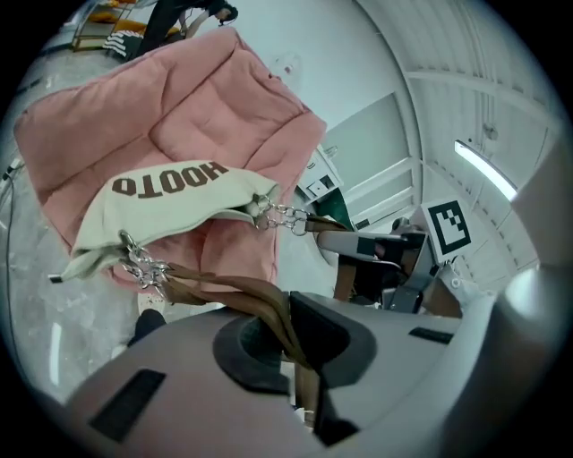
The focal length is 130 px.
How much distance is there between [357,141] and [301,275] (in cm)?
242.0

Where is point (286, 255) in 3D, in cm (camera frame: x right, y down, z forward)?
(-1.3, 28.0, 133.1)

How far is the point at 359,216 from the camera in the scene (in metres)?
3.61

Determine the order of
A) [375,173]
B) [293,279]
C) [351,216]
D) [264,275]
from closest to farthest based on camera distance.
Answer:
1. [264,275]
2. [293,279]
3. [375,173]
4. [351,216]

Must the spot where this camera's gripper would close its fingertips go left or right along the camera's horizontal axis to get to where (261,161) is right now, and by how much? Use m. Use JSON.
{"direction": "left", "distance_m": 0.098}

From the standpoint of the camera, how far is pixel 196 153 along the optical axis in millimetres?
377

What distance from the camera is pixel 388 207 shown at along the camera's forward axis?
327.1cm

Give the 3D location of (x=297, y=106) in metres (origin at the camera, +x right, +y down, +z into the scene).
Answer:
(0.043, -0.495, 0.444)

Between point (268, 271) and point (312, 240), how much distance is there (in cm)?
175.6

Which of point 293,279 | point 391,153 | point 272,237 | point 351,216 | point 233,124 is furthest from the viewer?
point 351,216

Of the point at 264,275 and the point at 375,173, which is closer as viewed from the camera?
the point at 264,275

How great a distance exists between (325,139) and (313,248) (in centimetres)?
180.3

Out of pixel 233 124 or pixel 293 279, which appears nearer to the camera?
pixel 233 124

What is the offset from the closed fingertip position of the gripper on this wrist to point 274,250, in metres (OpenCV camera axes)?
(-0.033, -0.009, 0.149)

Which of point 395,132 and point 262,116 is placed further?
point 395,132

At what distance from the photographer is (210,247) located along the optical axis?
0.878ft

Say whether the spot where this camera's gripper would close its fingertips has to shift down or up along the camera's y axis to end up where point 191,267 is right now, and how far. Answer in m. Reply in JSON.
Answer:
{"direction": "down", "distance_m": 0.034}

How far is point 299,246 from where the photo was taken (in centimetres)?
160.0

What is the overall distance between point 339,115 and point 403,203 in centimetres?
318.5

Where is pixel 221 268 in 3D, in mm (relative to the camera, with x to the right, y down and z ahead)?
(-122, 77, 231)

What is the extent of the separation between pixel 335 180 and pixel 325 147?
2.068ft

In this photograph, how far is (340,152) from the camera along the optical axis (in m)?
2.19

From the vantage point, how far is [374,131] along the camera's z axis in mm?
1851

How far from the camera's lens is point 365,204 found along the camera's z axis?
326.9 centimetres

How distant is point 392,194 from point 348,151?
1.95 m

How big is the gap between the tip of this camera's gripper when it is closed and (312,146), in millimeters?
519

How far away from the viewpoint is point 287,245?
1423mm
